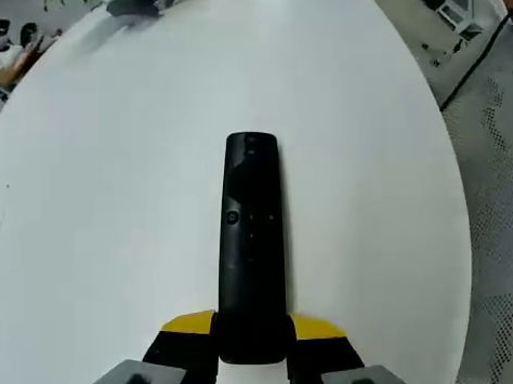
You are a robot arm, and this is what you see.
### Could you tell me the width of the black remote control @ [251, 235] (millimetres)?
Something like 35 millimetres.

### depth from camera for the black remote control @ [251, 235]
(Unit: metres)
Roughly 0.123 metres from the viewpoint.

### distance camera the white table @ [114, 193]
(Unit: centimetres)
I'd estimate 17.5 centimetres.

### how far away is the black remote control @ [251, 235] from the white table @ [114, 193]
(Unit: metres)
approx 0.135 metres

